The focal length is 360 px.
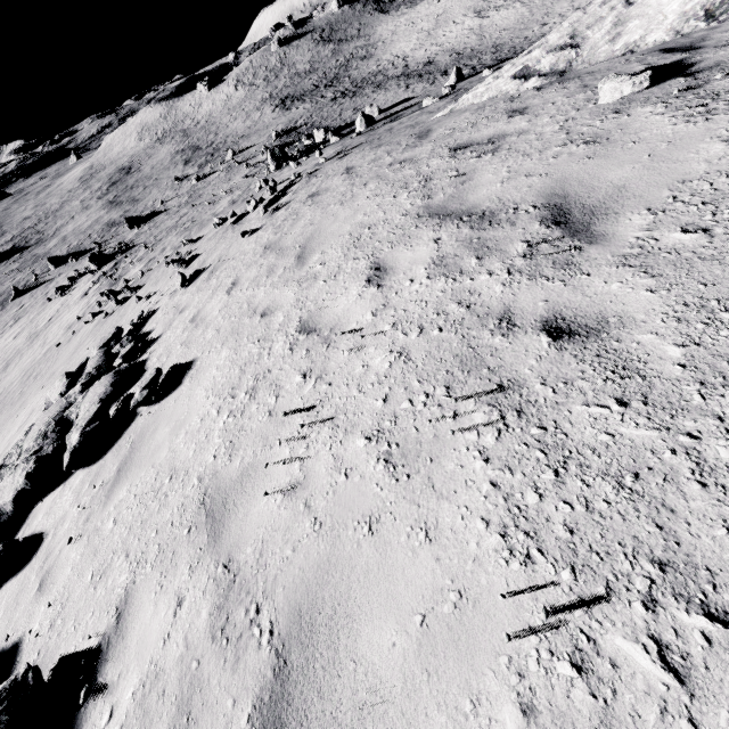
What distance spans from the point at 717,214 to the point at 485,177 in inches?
106

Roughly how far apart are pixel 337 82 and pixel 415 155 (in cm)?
7233

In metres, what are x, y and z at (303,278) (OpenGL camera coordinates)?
(-0.92, 1.30, -5.52)

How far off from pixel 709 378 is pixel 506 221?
2416mm

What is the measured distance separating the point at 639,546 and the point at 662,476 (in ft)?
1.13

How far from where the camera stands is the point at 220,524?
304 centimetres

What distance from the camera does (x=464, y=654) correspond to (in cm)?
159

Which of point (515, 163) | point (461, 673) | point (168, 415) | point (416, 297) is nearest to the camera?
point (461, 673)

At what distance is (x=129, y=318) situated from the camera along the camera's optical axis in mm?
12195

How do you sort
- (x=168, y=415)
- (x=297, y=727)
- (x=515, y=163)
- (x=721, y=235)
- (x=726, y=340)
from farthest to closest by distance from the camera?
(x=168, y=415) > (x=515, y=163) > (x=721, y=235) > (x=726, y=340) > (x=297, y=727)

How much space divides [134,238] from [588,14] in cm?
3865

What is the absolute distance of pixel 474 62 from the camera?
38.3m

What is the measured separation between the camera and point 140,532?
3.66 m

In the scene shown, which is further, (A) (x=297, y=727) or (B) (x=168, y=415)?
(B) (x=168, y=415)

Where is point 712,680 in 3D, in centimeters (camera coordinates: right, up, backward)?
(117, -106, -123)

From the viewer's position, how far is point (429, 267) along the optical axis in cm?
383

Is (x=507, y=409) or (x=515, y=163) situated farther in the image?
(x=515, y=163)

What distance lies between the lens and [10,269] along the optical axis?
174 feet

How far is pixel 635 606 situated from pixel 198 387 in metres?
5.09

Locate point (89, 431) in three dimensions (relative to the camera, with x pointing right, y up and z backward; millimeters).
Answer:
(-4331, -1049, -5738)

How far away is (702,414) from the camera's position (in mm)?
1750

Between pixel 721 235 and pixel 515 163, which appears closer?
pixel 721 235

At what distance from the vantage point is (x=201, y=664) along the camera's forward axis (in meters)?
2.30
